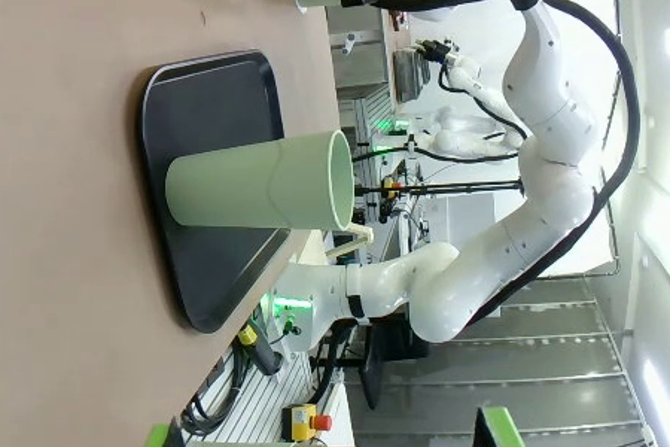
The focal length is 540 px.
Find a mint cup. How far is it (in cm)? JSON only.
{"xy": [294, 184], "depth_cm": 41.7}
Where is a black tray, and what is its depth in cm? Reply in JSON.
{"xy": [204, 105], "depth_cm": 55.7}
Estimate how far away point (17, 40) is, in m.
0.291
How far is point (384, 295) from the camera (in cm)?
102.4
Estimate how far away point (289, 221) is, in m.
0.439
